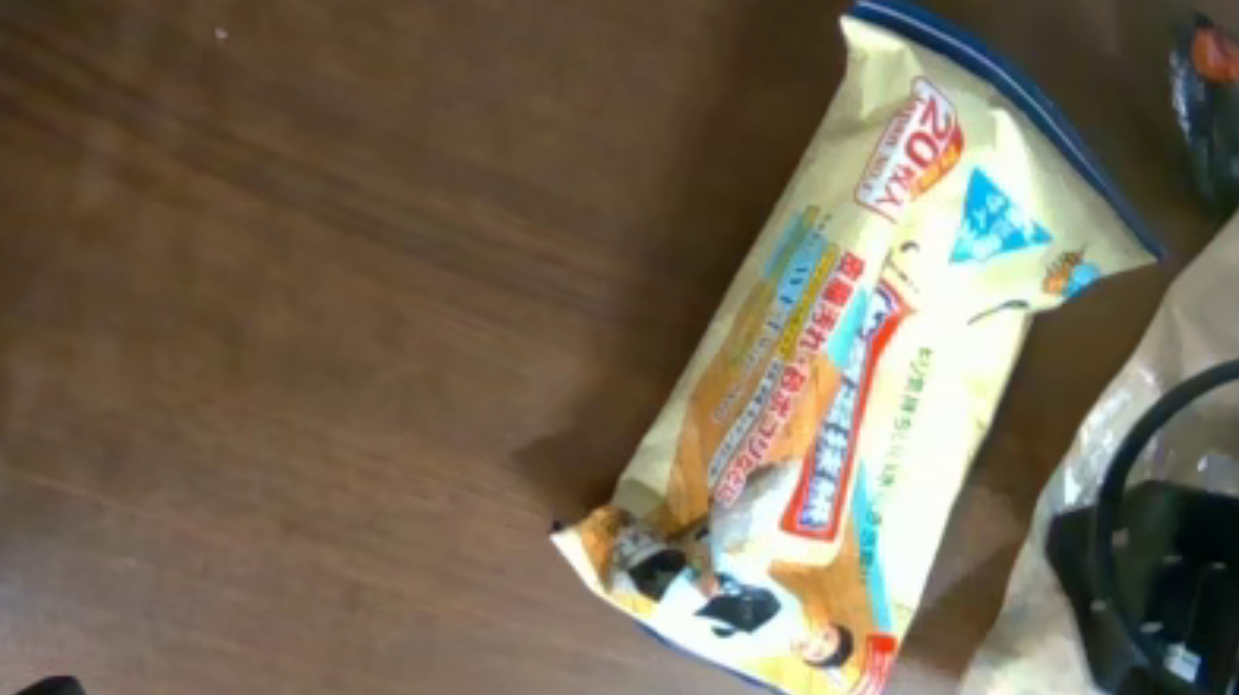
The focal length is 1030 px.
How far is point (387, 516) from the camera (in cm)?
33.4
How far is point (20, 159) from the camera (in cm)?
30.0
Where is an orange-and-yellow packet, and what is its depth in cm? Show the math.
Position in the image: (946, 222)
Opposite edges: (709, 655), (1028, 84)
Size in the image = √((1028 - 709)² + (655 - 84)²) = 654 px
Physical size ≈ 19.4 cm
Depth = focal length × physical size / size in the image = 1030 × 19.4 / 654 = 30.6 cm
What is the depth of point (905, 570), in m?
0.348
